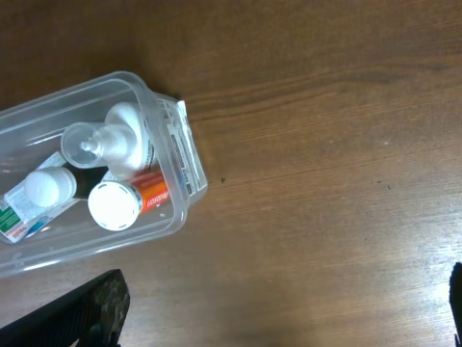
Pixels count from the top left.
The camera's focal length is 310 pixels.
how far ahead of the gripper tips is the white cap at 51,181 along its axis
5.6 inches
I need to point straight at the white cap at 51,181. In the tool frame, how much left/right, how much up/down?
6.9 inches left and 1.4 inches down
